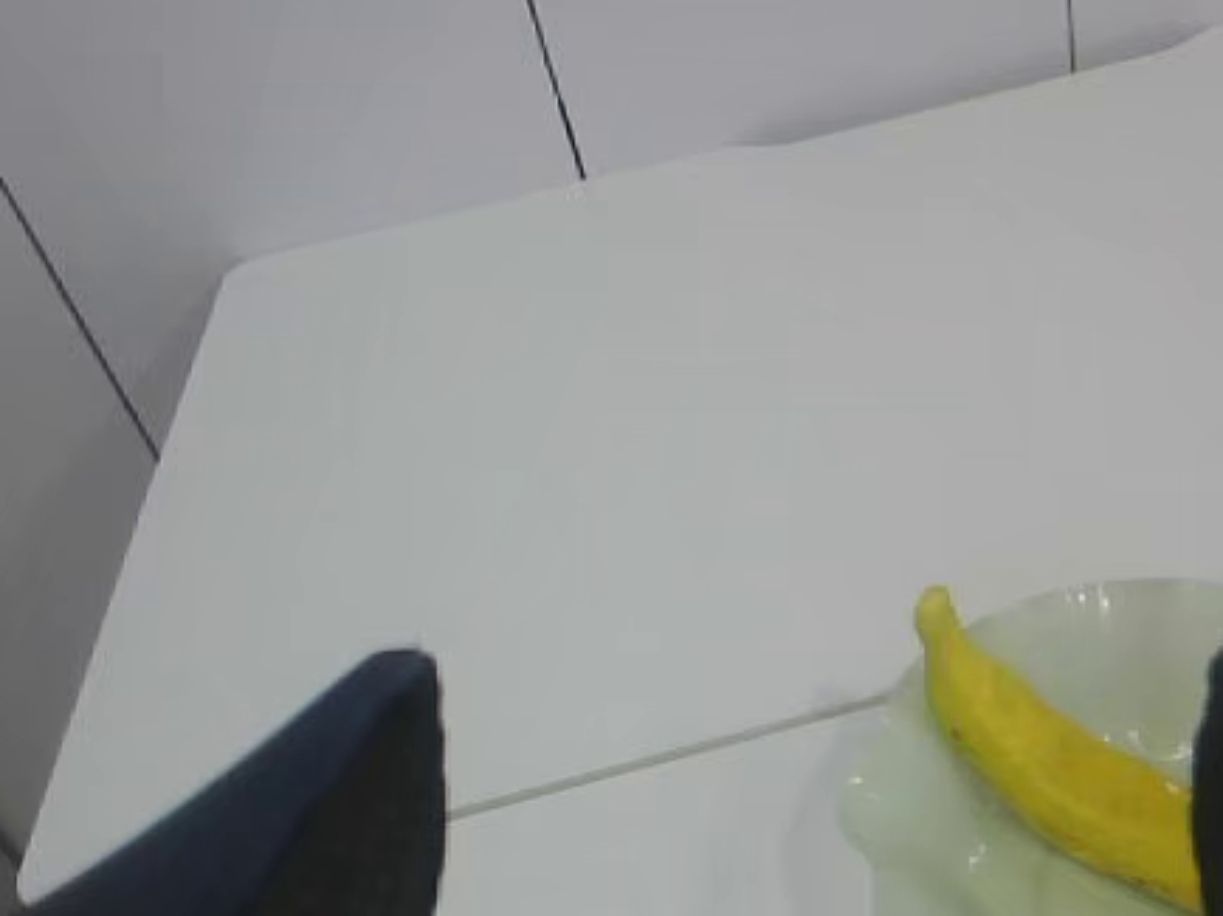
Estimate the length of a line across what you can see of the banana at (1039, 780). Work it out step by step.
Real size ≈ 4.0 cm
Opposite edges: (1015, 810), (1083, 728)
Apparent size = √((1083 − 1015)² + (810 − 728)²) = 107 px
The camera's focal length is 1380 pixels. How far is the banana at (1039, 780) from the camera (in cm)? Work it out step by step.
Distance from the camera = focal length × real size ÷ apparent size = 1380 × 4.0 ÷ 107 = 51.6 cm
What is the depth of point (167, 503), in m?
0.839
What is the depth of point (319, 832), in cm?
9.3
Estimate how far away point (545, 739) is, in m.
0.624
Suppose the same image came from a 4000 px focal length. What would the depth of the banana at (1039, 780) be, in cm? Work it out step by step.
Distance from the camera = focal length × real size ÷ apparent size = 4000 × 4.0 ÷ 107 = 149.5 cm
